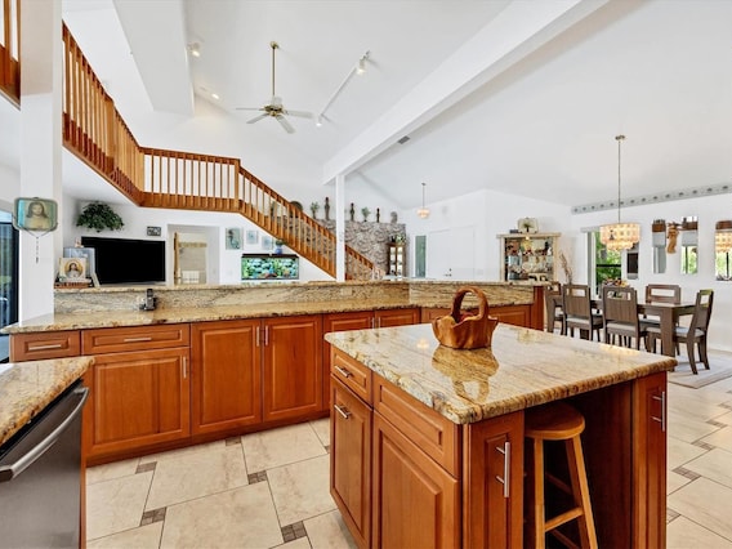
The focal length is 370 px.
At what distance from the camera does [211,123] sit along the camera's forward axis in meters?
7.84

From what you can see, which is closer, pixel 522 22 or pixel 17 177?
pixel 522 22

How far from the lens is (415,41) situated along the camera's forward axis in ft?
13.1

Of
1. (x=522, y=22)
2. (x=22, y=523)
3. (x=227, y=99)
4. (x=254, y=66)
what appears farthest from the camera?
(x=227, y=99)

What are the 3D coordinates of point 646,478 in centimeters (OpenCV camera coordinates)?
(93, 68, 118)

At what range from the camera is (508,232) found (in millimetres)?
7641

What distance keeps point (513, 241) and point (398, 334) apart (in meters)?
6.69

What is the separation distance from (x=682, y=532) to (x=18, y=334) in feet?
11.6

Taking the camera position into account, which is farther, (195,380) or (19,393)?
(195,380)

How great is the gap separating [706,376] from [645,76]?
330 cm

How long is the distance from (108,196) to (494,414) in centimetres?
670

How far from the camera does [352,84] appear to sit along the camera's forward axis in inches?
205

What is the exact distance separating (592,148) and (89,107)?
6.35 m

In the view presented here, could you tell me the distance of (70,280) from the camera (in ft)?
8.97

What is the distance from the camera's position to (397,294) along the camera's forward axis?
3.91 m

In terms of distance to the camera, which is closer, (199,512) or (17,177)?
(199,512)

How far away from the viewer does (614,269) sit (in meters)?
6.87

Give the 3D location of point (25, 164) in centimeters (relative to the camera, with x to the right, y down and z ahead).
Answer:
(-222, -72, 248)

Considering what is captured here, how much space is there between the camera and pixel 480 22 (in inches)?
136

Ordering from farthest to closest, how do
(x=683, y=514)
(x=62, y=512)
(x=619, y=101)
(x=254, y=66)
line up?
(x=254, y=66), (x=619, y=101), (x=683, y=514), (x=62, y=512)

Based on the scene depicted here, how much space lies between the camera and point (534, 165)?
20.7 feet

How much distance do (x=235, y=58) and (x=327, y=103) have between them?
1553 millimetres

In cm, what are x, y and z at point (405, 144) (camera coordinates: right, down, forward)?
(77, -250, 703)
